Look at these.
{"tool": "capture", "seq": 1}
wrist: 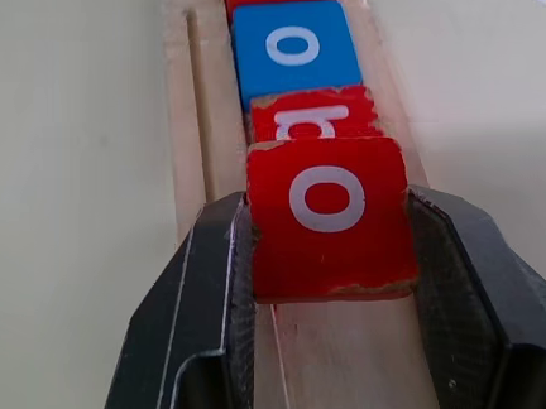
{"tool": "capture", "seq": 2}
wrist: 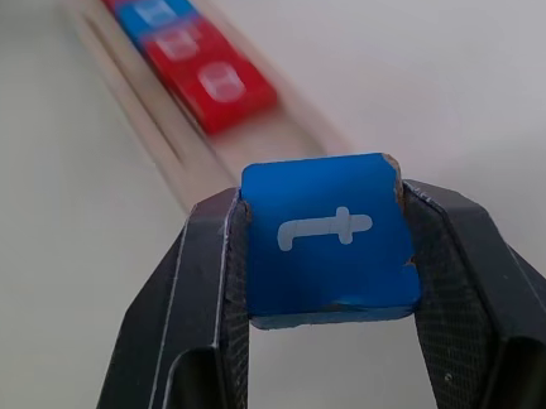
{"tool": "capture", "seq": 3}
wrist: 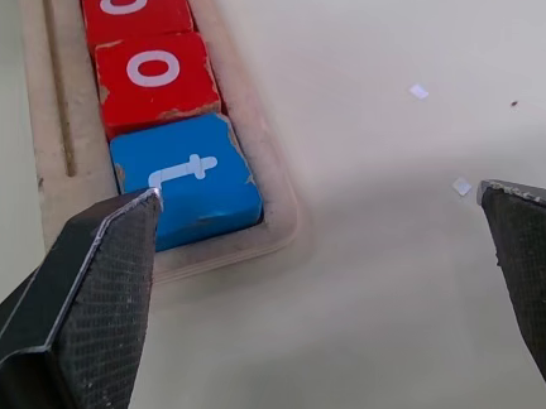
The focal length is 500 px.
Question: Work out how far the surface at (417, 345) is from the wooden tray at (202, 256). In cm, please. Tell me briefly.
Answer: Approximately 5.2cm.

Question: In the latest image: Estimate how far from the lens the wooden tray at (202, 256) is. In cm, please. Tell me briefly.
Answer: 11.8cm.

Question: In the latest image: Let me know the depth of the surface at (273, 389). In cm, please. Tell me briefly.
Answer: About 10.6cm.

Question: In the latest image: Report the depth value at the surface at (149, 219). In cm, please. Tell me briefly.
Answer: Roughly 9.5cm.

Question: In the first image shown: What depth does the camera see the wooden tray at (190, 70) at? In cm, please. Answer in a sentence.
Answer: I'd say 13.5cm.

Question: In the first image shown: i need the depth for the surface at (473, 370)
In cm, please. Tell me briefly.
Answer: About 6.5cm.

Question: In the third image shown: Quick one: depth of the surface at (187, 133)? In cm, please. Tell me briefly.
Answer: Around 12.6cm.

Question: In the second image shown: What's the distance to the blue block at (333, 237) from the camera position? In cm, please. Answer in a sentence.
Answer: The depth is 9.2cm.

